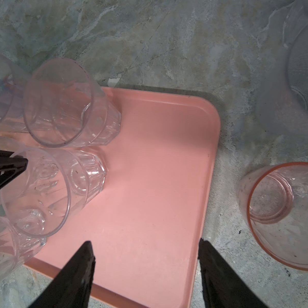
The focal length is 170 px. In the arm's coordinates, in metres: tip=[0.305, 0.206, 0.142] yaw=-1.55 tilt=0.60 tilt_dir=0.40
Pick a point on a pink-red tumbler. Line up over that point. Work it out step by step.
Pink-red tumbler: pixel (302, 216)
Spot straight below the gripper: (169, 203)
Error right in the image ≈ 0.139 m
Error up in the image ≈ -0.004 m
Image right, in the arm's axes = (cos(yaw), sin(yaw)) = (cos(-1.55), sin(-1.55)) = (0.021, -1.000)
Image up, in the arm's axes = (-sin(yaw), cos(yaw)) = (1.000, 0.021)
Move = error right · image right + error up · image up = 0.139 · (0.021, -1.000) + (-0.004) · (1.000, 0.021) = (-0.001, -0.139) m
Target = tip + move = (0.305, 0.206) + (-0.001, -0.139) = (0.304, 0.067) m
Distance to move = √((-0.001)² + (-0.139)²) = 0.139 m
Lined up before the move (within 0.02 m)? 0.139 ≥ 0.02, so no
